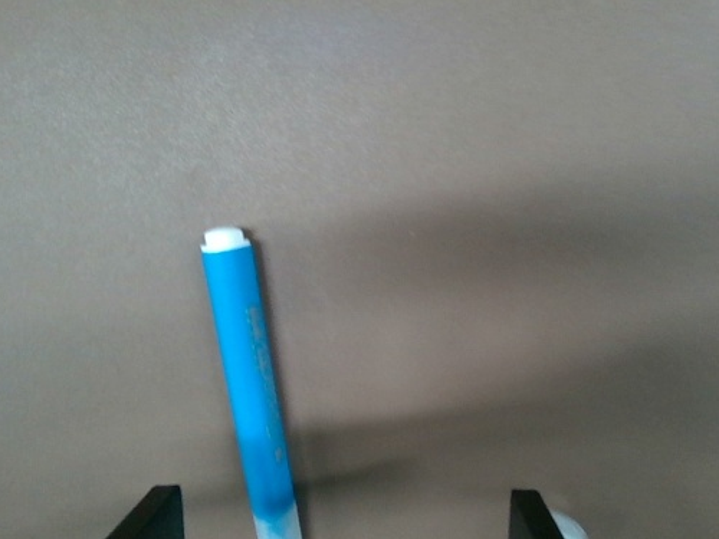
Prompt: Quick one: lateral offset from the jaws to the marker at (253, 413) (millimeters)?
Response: Around 34 millimeters to the left.

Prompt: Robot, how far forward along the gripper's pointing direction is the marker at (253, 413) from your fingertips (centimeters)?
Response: 2 centimeters forward.

